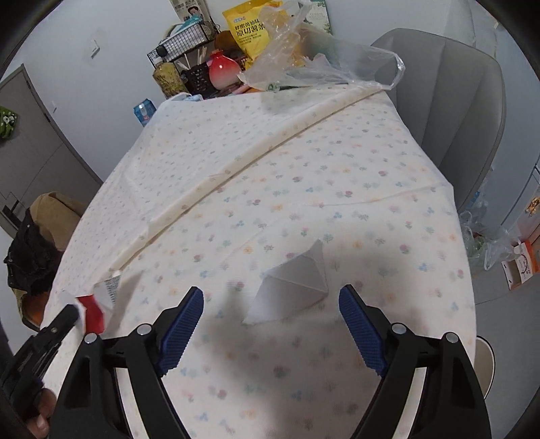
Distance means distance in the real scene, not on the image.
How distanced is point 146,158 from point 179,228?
272 mm

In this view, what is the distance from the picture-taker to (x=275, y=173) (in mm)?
223

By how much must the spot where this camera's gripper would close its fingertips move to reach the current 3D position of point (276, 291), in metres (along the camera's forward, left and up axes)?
(0.014, -0.003, -0.006)

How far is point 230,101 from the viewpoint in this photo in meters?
0.356

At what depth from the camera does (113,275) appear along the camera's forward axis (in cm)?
20.3

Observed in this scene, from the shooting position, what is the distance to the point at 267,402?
0.340 feet

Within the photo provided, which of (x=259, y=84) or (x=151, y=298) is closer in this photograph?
(x=151, y=298)

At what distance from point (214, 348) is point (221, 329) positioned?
17 millimetres

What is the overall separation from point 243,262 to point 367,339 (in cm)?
11.8

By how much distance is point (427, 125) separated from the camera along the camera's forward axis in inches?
15.69

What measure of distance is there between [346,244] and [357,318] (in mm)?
77

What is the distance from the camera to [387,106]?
0.260m

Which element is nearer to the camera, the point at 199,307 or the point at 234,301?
the point at 199,307

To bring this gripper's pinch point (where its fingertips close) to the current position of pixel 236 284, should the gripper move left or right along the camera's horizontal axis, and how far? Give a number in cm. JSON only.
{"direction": "left", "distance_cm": 2.8}

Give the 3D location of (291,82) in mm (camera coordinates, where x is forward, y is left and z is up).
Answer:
(238, -31, 212)

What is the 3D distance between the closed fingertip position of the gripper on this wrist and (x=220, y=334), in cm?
5.8

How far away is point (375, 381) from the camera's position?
0.093 metres

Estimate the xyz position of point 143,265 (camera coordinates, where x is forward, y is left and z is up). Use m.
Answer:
(0.204, 0.145, -0.038)

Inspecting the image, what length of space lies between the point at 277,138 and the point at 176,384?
28.7 cm

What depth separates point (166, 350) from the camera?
63 mm

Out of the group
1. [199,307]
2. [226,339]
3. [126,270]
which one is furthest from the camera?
[126,270]

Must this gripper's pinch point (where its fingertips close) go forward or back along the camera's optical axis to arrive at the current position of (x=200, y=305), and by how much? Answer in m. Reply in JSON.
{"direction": "back", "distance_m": 0.023}

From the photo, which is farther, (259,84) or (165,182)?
(165,182)

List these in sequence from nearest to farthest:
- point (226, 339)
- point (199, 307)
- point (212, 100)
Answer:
point (199, 307), point (226, 339), point (212, 100)

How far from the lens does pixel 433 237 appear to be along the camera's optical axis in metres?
0.131

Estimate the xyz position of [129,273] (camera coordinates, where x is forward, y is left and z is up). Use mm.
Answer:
(205, 171, -50)

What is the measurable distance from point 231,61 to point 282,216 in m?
0.594
